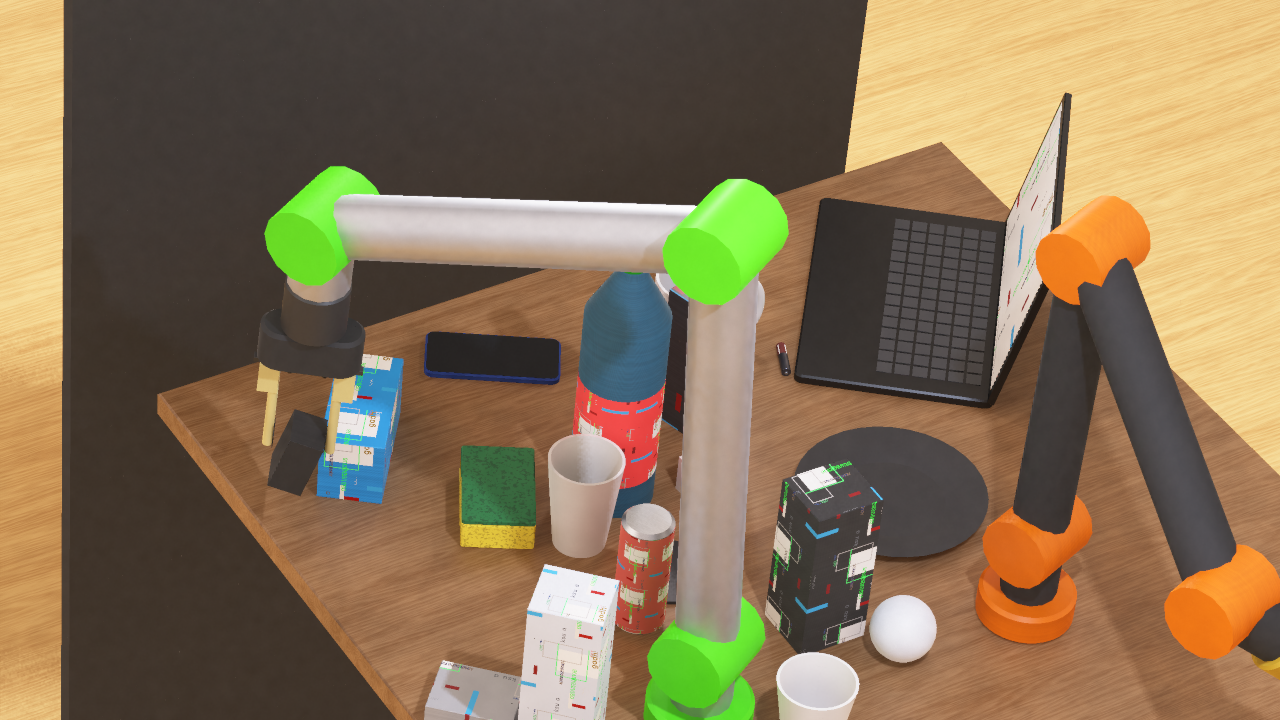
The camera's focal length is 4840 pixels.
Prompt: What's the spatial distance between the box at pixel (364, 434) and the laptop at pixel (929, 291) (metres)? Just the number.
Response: 0.70

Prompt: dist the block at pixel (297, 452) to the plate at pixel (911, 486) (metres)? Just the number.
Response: 0.66

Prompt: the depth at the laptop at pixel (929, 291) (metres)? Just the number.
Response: 5.21

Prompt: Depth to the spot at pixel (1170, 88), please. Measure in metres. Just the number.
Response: 7.11

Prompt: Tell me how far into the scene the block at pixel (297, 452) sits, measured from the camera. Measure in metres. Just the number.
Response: 4.75

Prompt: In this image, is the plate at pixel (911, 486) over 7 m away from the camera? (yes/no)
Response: No

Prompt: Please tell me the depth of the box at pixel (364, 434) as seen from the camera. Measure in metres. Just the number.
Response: 4.86

